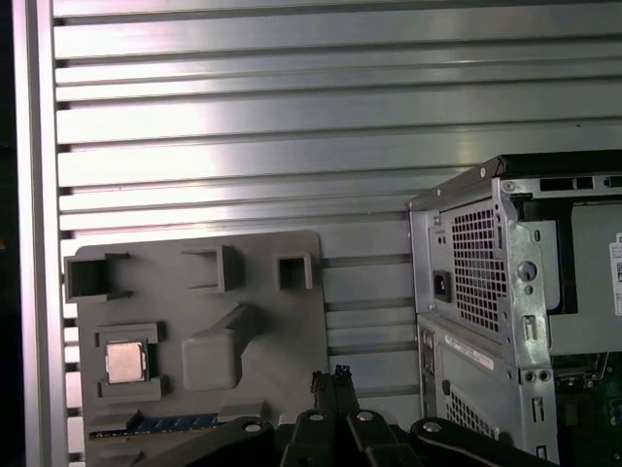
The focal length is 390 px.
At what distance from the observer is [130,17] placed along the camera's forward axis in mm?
360

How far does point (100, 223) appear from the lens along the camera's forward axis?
352 mm

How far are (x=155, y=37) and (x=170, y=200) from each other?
0.156 metres

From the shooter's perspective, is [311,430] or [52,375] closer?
[311,430]

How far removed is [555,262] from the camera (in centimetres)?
18.5

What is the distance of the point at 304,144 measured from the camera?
0.358 metres

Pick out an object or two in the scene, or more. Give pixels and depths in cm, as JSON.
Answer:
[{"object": "case", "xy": [486, 293], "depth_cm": 23.8}, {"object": "cpu", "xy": [124, 363], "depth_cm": 32.7}, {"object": "long narrow stick", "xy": [156, 423], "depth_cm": 32.9}, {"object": "plate", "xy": [263, 322], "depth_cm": 34.5}]

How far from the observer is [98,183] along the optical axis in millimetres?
353

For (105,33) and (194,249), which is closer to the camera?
(194,249)

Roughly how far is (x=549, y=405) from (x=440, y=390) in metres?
0.118

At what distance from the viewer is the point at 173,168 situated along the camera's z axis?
35.5 cm

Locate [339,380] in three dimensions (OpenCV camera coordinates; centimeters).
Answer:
(1.1, 5.7, 15.2)

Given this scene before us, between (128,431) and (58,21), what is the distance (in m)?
0.378

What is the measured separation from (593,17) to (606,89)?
7.1 cm

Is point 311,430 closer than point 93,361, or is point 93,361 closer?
point 311,430

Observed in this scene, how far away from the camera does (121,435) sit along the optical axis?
0.314 m

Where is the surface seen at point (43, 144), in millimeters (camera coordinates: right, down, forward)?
(-249, -87, 353)

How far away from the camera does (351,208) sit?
356 mm
